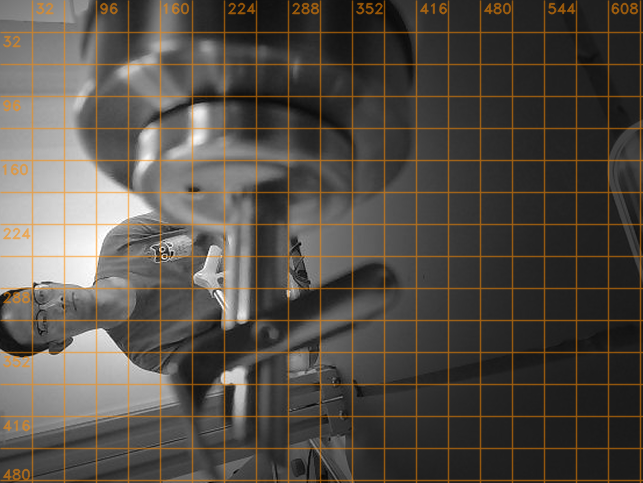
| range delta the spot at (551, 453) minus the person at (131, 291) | -122.6 centimetres. |
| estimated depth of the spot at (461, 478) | 38.9 centimetres. |
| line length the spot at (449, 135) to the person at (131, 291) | 134.9 centimetres. |
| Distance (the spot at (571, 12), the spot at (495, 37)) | 5.2 centimetres. |
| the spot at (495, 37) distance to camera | 31.0 centimetres. |
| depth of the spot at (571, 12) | 26.2 centimetres. |
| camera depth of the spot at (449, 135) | 35.7 centimetres. |
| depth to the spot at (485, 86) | 32.2 centimetres. |
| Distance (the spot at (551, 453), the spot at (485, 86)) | 21.6 centimetres. |
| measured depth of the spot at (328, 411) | 53.4 centimetres. |
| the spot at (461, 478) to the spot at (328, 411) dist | 17.3 centimetres. |
